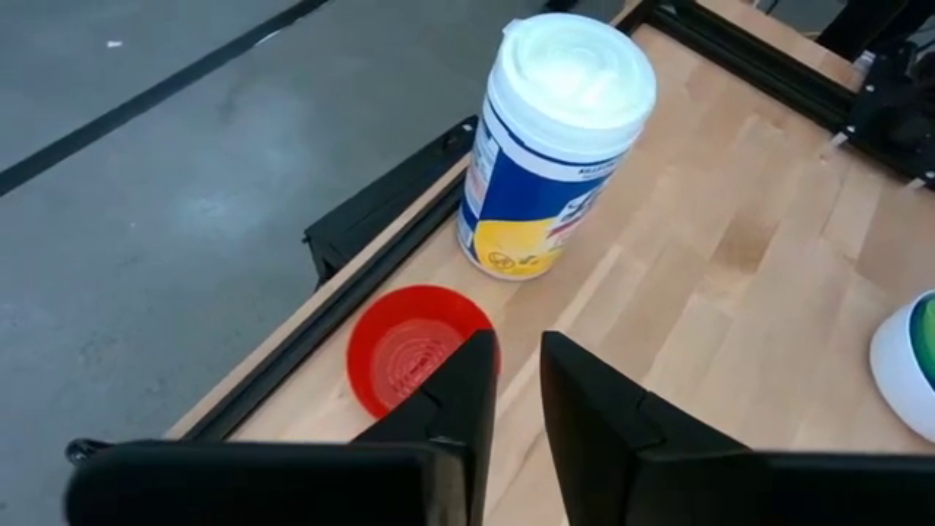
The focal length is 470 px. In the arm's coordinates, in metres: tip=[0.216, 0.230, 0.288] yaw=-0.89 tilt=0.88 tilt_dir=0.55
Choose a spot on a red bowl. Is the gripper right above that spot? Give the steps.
Red bowl: at (417, 323)
Spot straight below the gripper: (429, 483)
Gap right in the picture ≈ -0.017 m
Gap up in the picture ≈ 0.130 m
Picture right, in the arm's axes = (cos(yaw), sin(yaw)) = (cos(-0.89), sin(-0.89)) = (0.629, -0.777)
Picture up, in the arm's axes = (-sin(yaw), cos(yaw)) = (0.777, 0.629)
Move = gap right × picture right + gap up × picture up = -0.017 × (0.629, -0.777) + 0.130 × (0.777, 0.629) = (0.090, 0.095) m
Goal = tip + move = (0.216, 0.230) + (0.090, 0.095) = (0.306, 0.325) m
Distance to move = √(0.090² + 0.095²) = 0.131 m
Lined up (within 0.02 m)? 0.131 ≥ 0.02, so no
